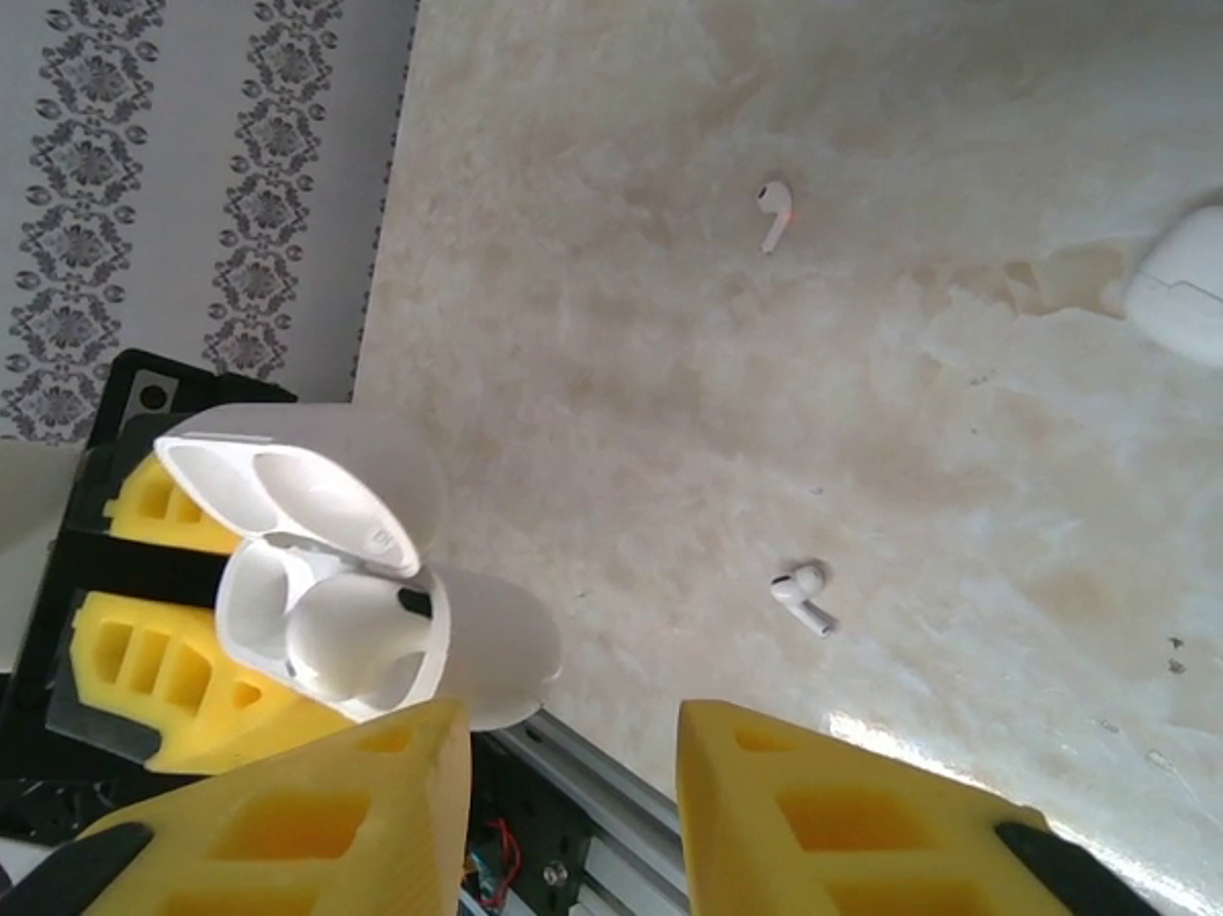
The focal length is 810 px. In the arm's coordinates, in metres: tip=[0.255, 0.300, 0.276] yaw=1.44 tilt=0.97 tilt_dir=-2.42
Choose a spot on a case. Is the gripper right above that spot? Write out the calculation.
Case: at (354, 610)
Where the gripper would land: (1146, 602)
Gap right in the image ≈ -0.022 m
Gap up in the image ≈ 0.014 m
Image right, in the arm's axes = (cos(yaw), sin(yaw)) = (cos(1.44), sin(1.44)) = (0.130, 0.991)
Image up, in the arm's axes = (-sin(yaw), cos(yaw)) = (-0.991, 0.130)
Move = gap right * image right + gap up * image up = -0.022 * (0.130, 0.991) + 0.014 * (-0.991, 0.130) = (-0.017, -0.020) m
Target = tip + move = (0.255, 0.300) + (-0.017, -0.020) = (0.238, 0.280) m
Length of the move = sqrt((-0.017)^2 + (-0.020)^2) = 0.026 m
Lined up (within 0.02 m)? 0.026 >= 0.02, so no
